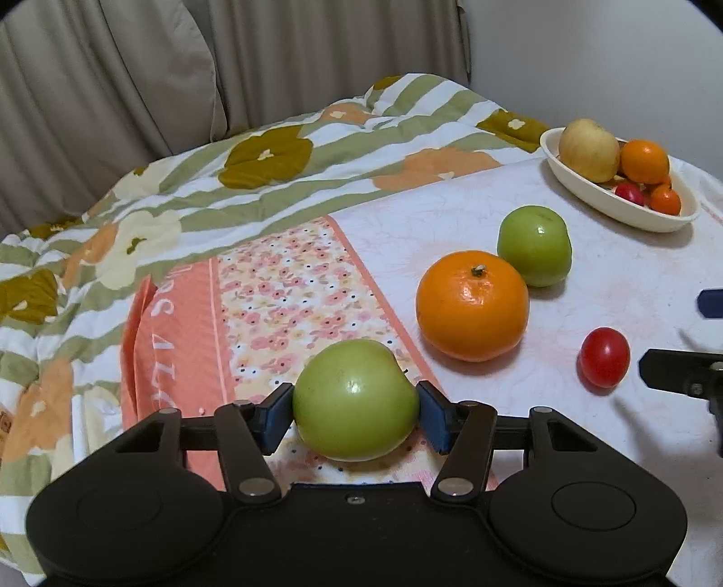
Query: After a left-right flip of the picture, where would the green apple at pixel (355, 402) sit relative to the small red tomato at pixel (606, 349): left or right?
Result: right
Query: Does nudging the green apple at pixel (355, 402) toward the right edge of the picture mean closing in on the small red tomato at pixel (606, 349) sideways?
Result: yes
